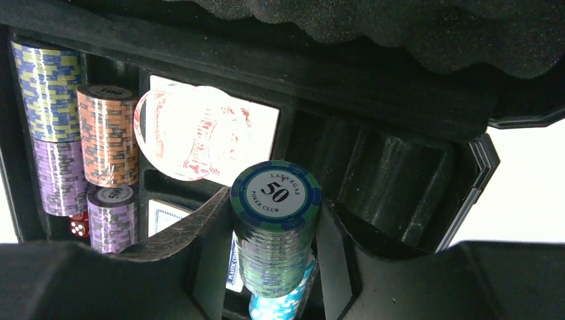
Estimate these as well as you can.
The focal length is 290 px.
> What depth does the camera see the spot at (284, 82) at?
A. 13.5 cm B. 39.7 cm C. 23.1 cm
A
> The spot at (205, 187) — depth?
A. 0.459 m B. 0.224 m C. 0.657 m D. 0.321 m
B
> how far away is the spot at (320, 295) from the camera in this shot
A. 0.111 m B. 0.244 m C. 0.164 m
B
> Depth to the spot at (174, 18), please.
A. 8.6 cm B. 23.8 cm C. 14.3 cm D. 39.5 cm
C
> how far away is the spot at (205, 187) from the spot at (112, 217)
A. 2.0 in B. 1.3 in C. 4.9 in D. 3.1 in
D
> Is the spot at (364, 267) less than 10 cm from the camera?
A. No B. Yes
B
